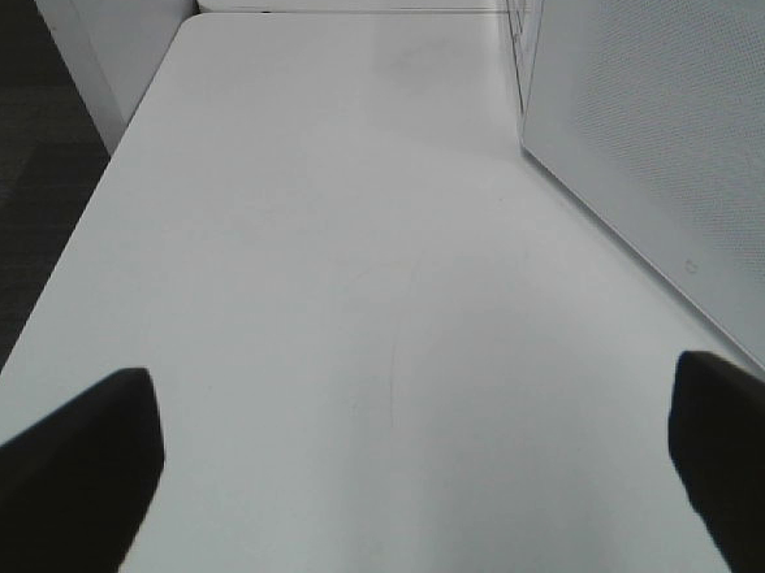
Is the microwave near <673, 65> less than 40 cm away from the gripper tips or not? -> Yes
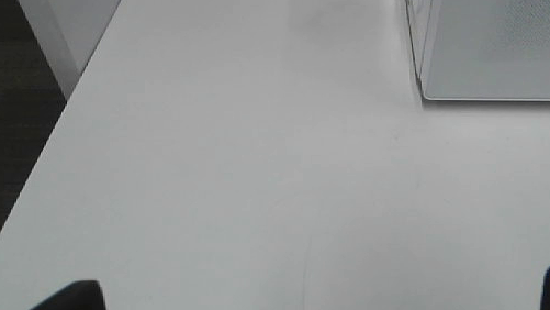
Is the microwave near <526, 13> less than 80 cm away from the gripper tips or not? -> Yes
